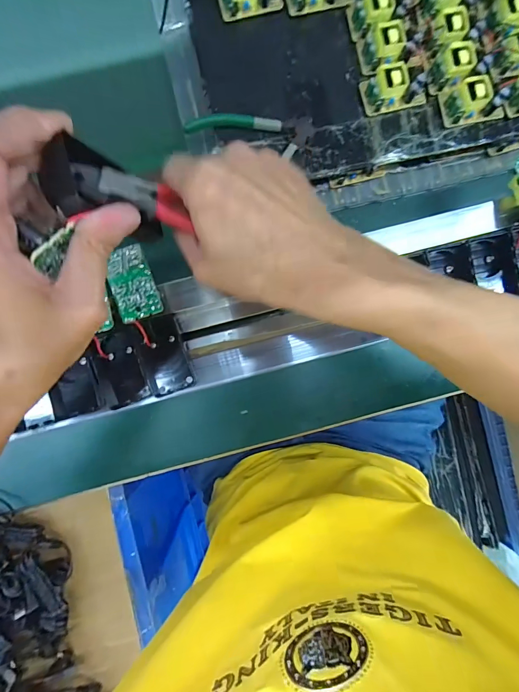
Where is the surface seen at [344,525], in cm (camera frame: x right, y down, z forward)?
(8.9, 18.9, 35.7)

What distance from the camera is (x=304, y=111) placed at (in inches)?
13.93

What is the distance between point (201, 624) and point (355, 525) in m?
0.171

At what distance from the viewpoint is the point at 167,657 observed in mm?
269

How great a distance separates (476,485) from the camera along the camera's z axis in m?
0.824

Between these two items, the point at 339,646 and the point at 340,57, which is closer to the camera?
the point at 339,646

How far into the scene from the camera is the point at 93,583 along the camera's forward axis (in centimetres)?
41.1

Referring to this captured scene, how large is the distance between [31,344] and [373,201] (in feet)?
1.225

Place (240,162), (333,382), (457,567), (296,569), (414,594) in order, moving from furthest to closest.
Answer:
(333,382), (296,569), (457,567), (414,594), (240,162)

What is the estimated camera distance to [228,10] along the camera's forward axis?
1.162ft

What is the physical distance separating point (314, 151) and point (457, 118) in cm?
14.9

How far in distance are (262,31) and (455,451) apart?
0.901m

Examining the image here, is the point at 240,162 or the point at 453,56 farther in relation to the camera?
the point at 453,56

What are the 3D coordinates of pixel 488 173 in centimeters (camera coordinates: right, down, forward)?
(26.5, -20.0, 39.4)

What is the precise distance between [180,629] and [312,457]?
245mm

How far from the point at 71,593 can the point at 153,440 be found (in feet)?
0.630

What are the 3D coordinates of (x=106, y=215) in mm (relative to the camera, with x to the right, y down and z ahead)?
(-80, -68, 177)

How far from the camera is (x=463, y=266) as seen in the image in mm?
331

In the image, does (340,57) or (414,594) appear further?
(340,57)

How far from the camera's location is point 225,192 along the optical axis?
0.178 metres

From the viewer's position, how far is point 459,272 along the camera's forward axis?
0.334 m

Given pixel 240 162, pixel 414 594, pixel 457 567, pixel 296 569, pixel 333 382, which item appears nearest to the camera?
pixel 240 162

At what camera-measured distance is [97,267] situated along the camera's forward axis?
0.184 m
